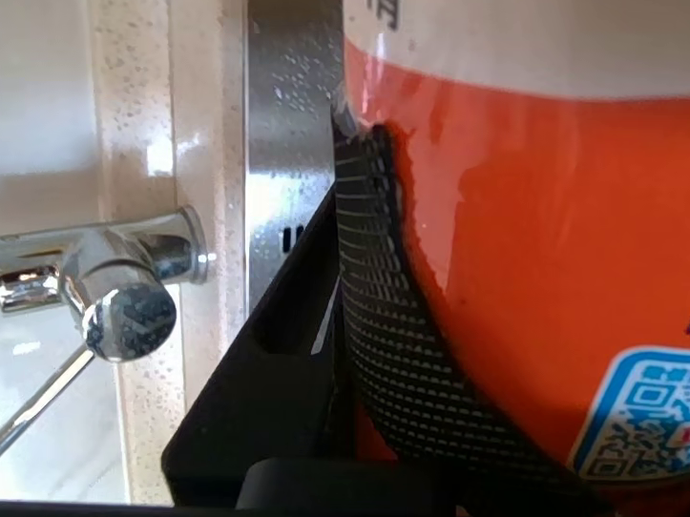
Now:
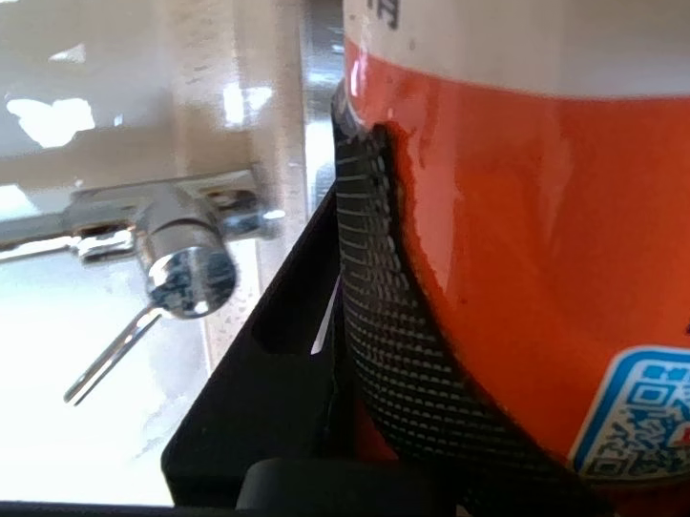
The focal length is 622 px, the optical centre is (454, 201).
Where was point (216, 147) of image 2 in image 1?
[143, 193]
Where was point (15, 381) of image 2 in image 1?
out of view
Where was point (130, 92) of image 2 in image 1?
[54, 137]
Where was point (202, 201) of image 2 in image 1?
[134, 244]
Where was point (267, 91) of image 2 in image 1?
[202, 136]
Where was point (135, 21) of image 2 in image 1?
[65, 66]
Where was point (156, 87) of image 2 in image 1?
[81, 133]
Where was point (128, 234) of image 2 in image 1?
[53, 279]
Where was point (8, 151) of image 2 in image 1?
out of view
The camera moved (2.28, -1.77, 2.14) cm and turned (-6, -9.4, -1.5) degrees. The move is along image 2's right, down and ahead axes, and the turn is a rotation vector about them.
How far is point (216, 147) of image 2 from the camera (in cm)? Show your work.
Same point in image 1: (143, 193)
Lens distortion: small
With the camera's turn undone = (143, 193) rotated by (6, 9.4, 1.5) degrees = (261, 124)
Disparity in x = 261 − 216 = 45 px
Pixels from centre = 261 − 454 = -193 px
Depth = (focal length × move right − pixels from centre × move ahead) ÷ disparity = (622 × 2.28 − (-193) × 2.14) ÷ 45 = (1418.16 − (-413.02)) ÷ 45 = 1831.18 ÷ 45 = 40.7 cm
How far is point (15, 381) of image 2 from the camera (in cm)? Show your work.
Same point in image 1: out of view, so can't triangulate
Depth by eye ≈ 43.1 cm
